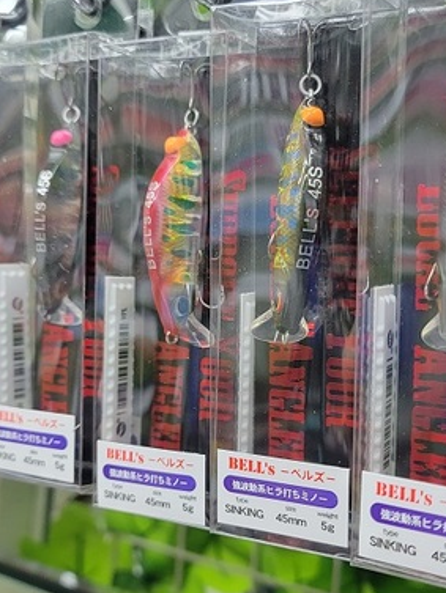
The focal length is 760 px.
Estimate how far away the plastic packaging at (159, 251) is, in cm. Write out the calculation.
Opposite edges: (156, 37), (153, 517)
True size ≈ 11.1 cm
Apparent size = √((156 - 153)² + (517 - 37)²) = 480 px
Depth = focal length × true size / apparent size = 760 × 11.1 / 480 = 17.6 cm
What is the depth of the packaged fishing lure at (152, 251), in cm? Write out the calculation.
Opposite edges: (155, 38), (152, 517)
True size ≈ 11.0 cm
Apparent size = √((155 - 152)² + (517 - 38)²) = 479 px
Depth = focal length × true size / apparent size = 760 × 11.0 / 479 = 17.5 cm
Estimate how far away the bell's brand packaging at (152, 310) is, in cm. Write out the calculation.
Opposite edges: (155, 38), (152, 517)
True size ≈ 11.0 cm
Apparent size = √((155 - 152)² + (517 - 38)²) = 479 px
Depth = focal length × true size / apparent size = 760 × 11.0 / 479 = 17.5 cm
